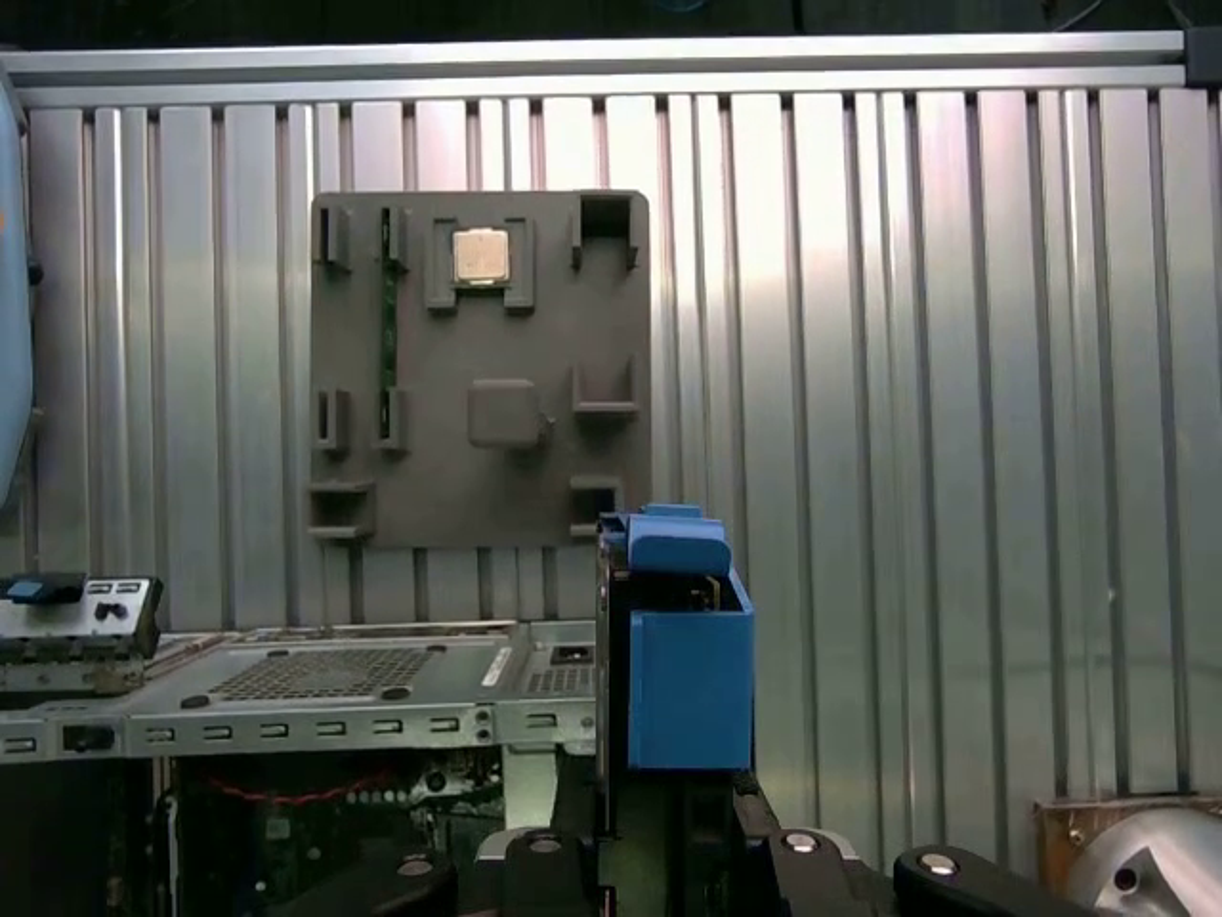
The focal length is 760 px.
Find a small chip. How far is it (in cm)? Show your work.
Position in the image: (482, 249)
Edges: (453, 255), (508, 255)
Size in pixels = 508 - 453 = 55 px
Real size ≈ 3.3 cm
Depth = focal length · real size / size in pixels = 760 · 3.3 / 55 = 45.6 cm
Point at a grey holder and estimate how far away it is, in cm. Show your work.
Position in the image: (482, 319)
Edges: (480, 193), (480, 545)
Size in pixels = 545 - 193 = 352 px
Real size ≈ 21.3 cm
Depth = focal length · real size / size in pixels = 760 · 21.3 / 352 = 46.0 cm
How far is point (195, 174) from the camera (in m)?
0.46
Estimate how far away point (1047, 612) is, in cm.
47.1
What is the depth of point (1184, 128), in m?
0.48
